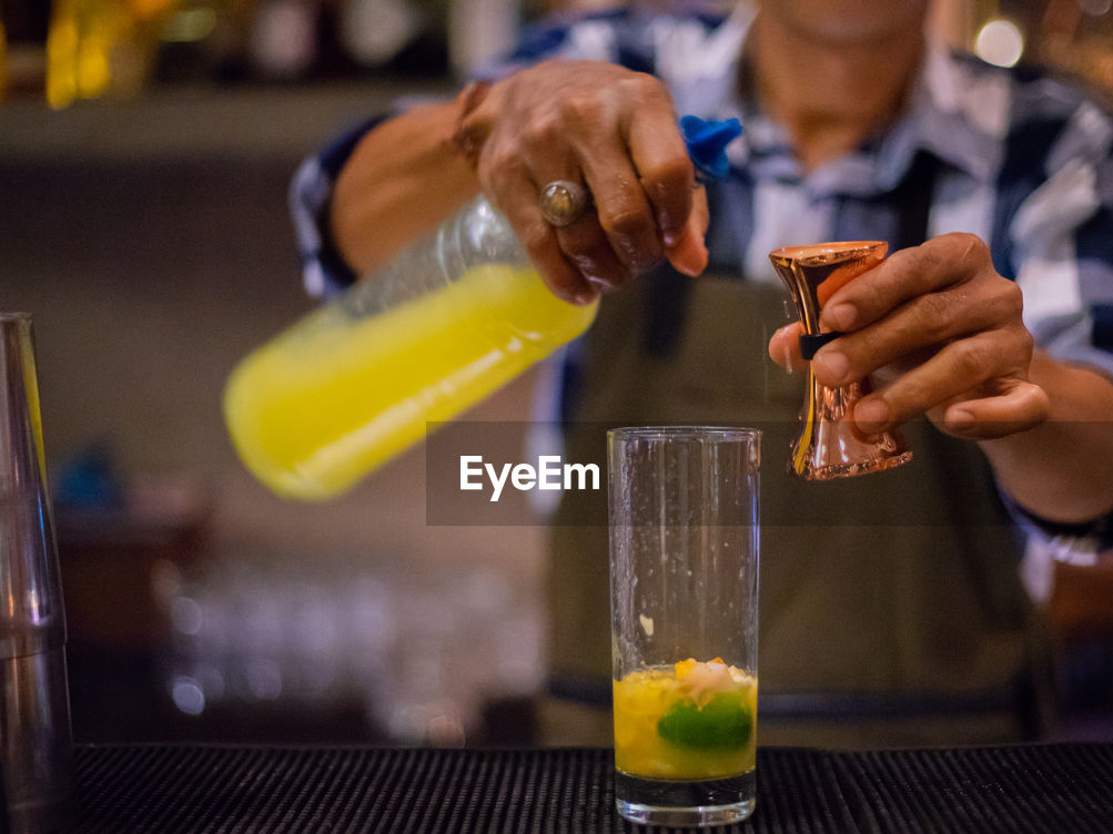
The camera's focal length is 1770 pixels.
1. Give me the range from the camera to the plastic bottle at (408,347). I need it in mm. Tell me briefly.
Somewhere near 854mm.
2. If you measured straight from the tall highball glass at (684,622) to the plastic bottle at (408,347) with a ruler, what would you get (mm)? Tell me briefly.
Approximately 232mm.
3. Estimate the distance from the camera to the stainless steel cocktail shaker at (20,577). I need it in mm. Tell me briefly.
670mm or so.
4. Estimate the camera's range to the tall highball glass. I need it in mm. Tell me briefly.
It's about 704mm away.
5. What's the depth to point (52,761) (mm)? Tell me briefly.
Roughly 681mm.
